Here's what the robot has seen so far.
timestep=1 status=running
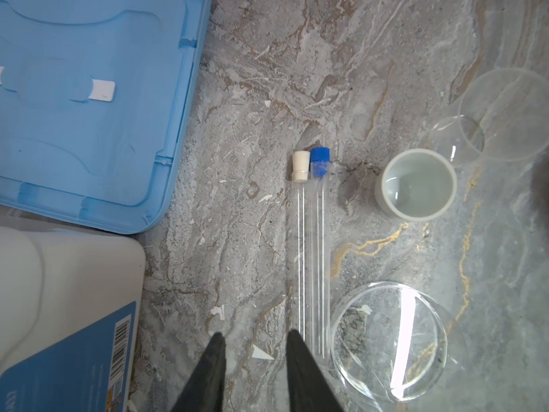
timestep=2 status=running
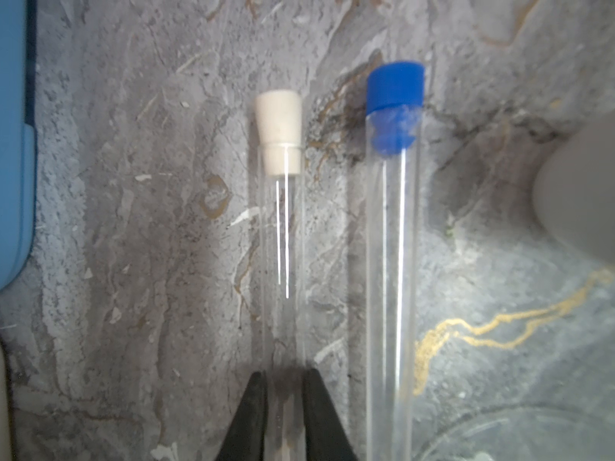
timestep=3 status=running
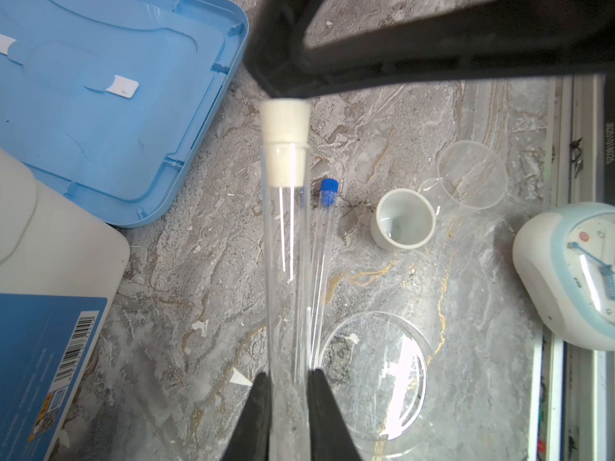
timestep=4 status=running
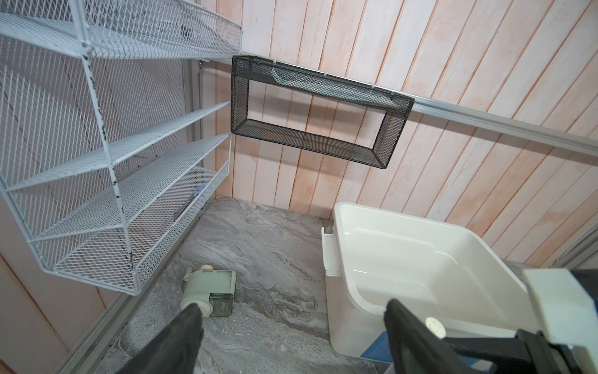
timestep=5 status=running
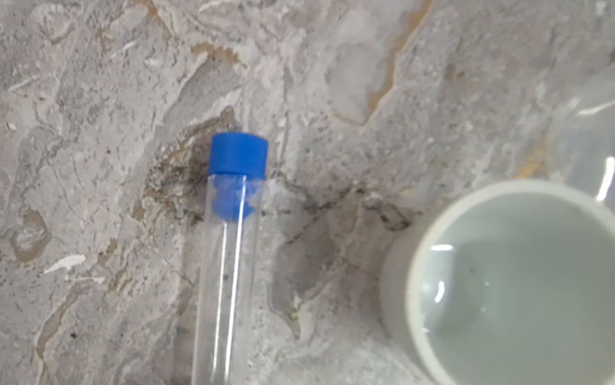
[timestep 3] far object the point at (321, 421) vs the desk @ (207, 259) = the desk @ (207, 259)
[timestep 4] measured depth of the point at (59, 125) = 0.251 meters
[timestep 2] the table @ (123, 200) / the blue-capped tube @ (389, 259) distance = 0.101 meters
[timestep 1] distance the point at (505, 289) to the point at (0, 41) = 0.526 meters
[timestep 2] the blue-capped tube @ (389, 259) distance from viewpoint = 0.090 meters
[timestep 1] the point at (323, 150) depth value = 0.189 meters
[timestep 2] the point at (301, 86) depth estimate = 0.087 meters
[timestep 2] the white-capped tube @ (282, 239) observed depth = 0.091 meters
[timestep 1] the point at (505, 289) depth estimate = 0.186 meters
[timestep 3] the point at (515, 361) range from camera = 0.218 meters
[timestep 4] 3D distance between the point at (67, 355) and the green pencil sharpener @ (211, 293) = 0.242 meters
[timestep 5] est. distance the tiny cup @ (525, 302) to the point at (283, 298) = 0.056 meters
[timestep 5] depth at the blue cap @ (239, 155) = 0.121 meters
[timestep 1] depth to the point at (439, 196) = 0.166 meters
